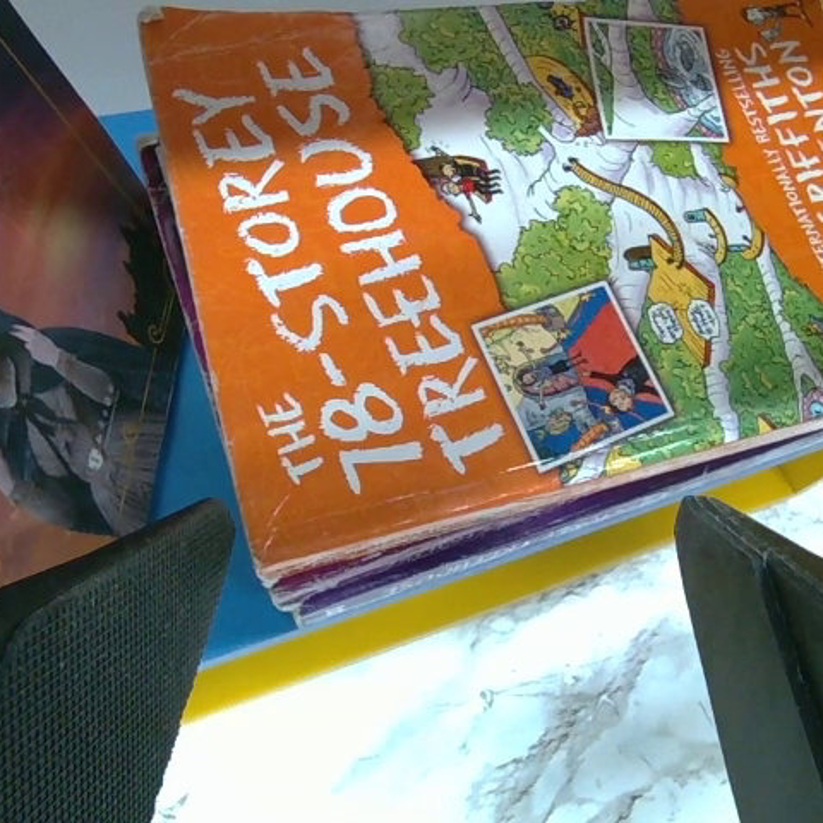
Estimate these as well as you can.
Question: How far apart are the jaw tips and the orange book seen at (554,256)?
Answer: Roughly 2.9 in.

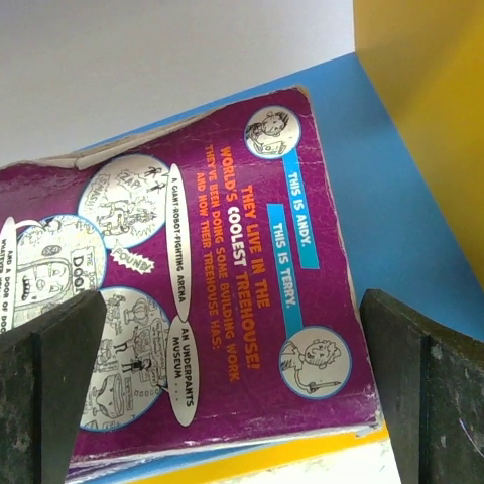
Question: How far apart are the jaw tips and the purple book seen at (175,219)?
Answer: Roughly 1.7 in.

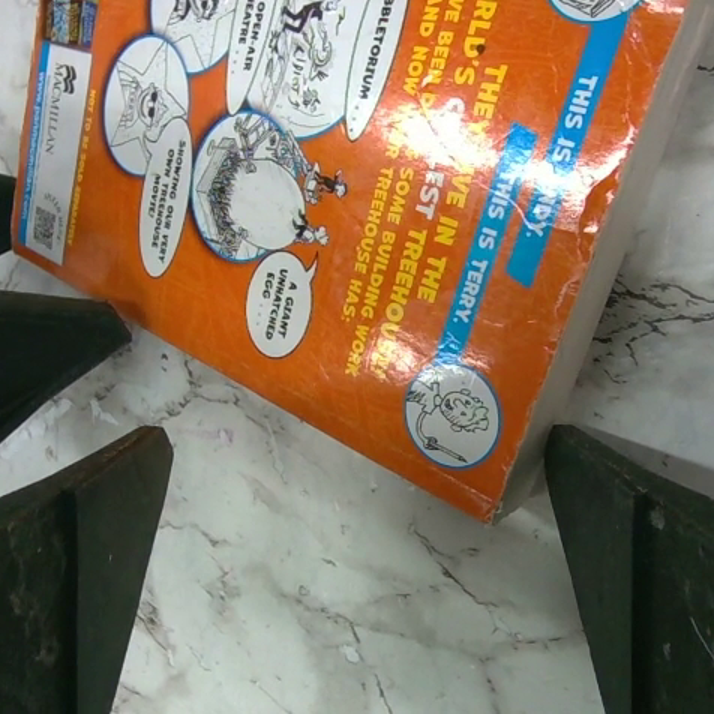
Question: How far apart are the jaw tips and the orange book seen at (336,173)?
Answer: Roughly 2.4 in.

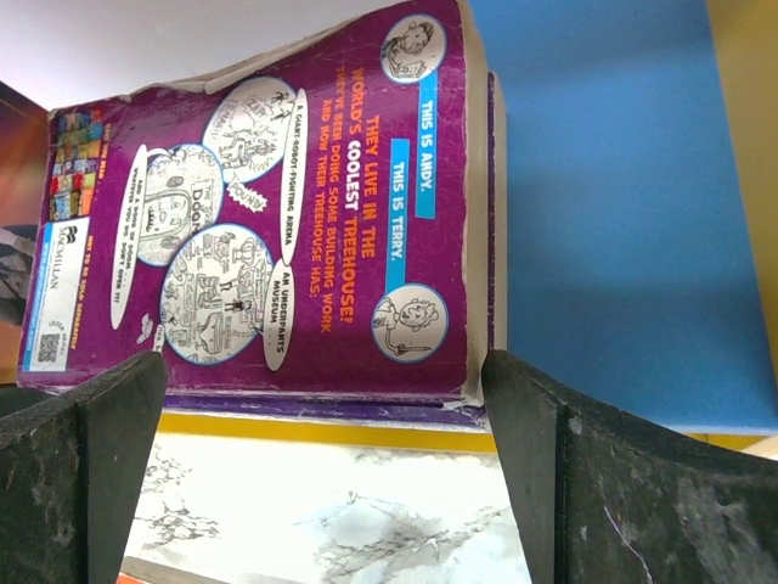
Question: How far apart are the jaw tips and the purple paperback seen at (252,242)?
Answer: Roughly 2.3 in.

